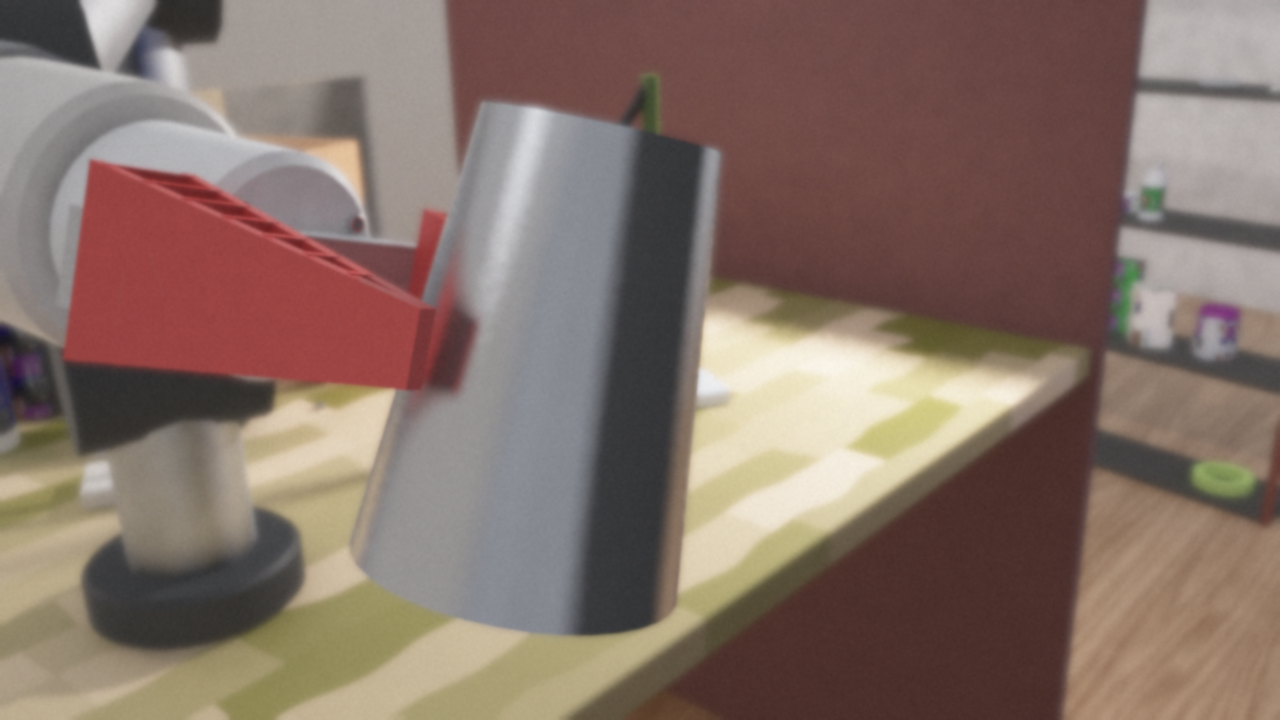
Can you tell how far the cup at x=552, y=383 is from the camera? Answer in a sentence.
From the viewpoint of this photo, the cup at x=552, y=383 is 7.6 in away.
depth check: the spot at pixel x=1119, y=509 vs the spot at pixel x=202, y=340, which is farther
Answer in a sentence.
As for the spot at pixel x=1119, y=509 and the spot at pixel x=202, y=340, the farther away is the spot at pixel x=1119, y=509.
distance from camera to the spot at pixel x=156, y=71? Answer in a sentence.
Along the camera's viewing axis, the spot at pixel x=156, y=71 is 24.1 in out.
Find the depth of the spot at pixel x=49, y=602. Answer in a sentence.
The spot at pixel x=49, y=602 lies at roughly 29.2 in from the camera.
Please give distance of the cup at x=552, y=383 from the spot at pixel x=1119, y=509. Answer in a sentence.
distance from the cup at x=552, y=383 to the spot at pixel x=1119, y=509 is roughly 92.9 in
